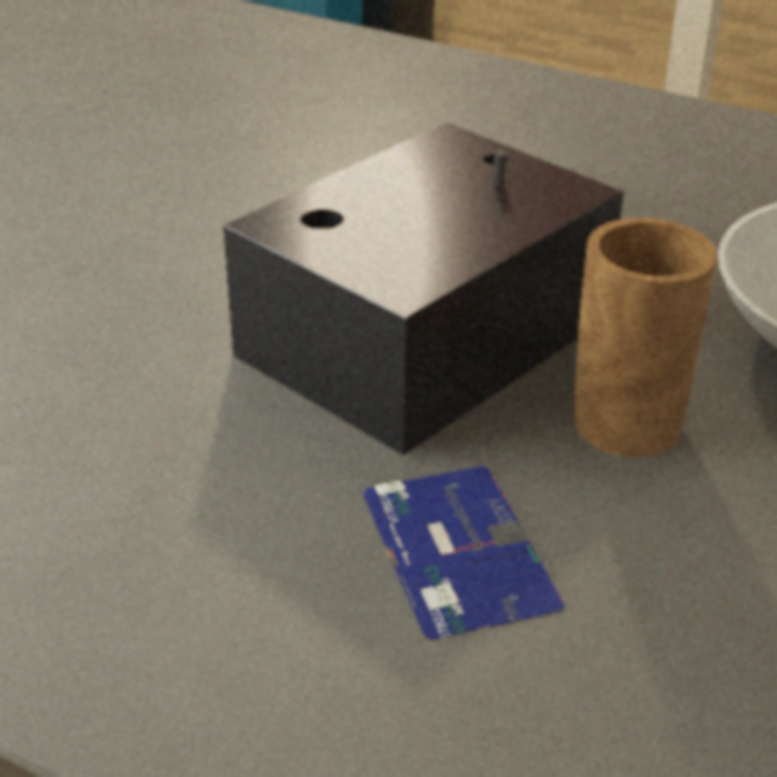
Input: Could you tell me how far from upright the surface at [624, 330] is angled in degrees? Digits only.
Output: 1
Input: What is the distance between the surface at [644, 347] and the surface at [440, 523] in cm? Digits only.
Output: 10.6
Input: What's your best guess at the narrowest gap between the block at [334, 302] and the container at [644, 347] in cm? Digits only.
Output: 3.0
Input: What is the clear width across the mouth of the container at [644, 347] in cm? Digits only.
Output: 4.2
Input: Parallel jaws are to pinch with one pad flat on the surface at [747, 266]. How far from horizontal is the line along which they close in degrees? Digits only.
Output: 40
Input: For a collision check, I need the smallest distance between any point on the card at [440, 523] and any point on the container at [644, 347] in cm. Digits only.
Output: 4.7
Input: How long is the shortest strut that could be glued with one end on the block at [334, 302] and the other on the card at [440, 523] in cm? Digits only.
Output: 1.6
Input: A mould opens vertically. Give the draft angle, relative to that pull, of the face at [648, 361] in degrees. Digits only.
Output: 1
